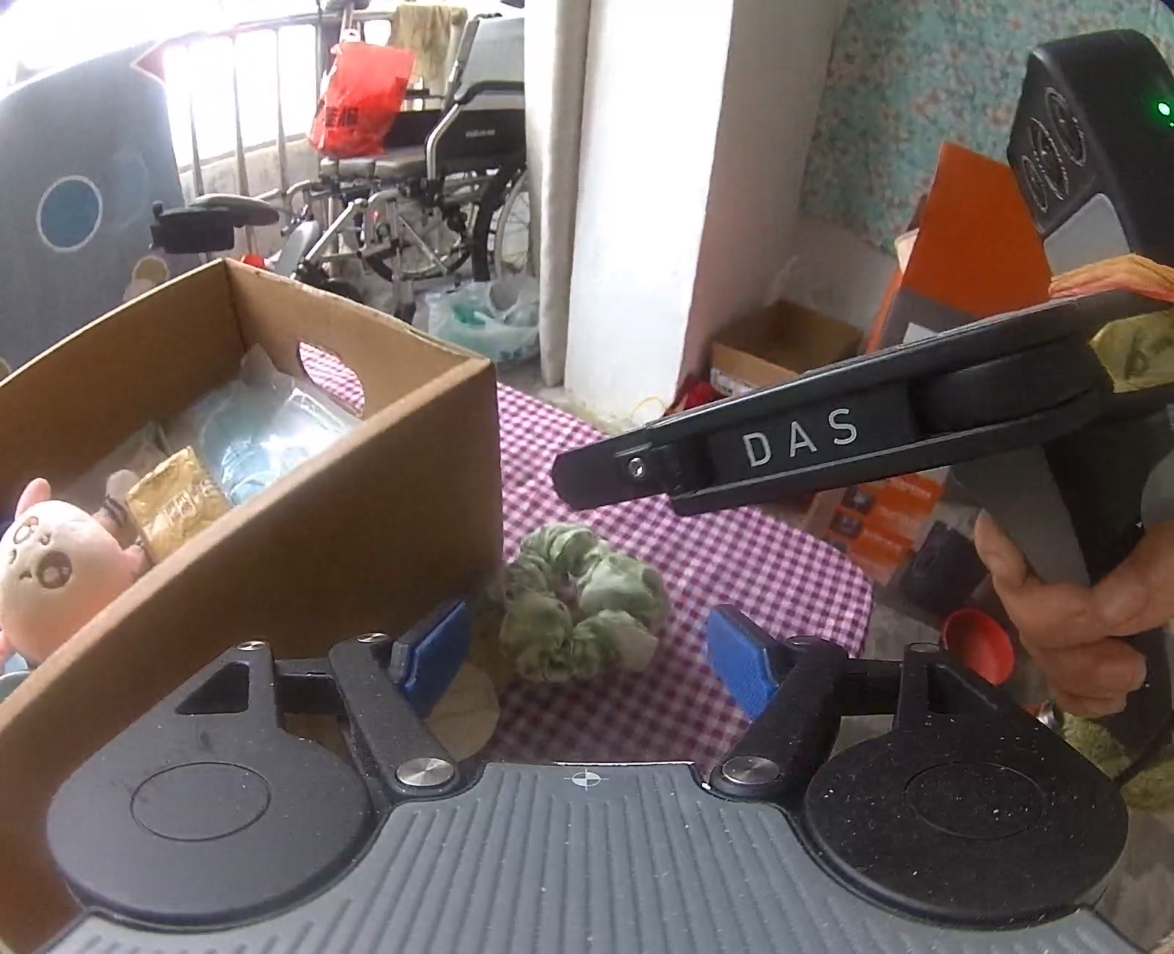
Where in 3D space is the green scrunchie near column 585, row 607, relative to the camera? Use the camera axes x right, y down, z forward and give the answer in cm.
-0.1, 5.2, 22.4

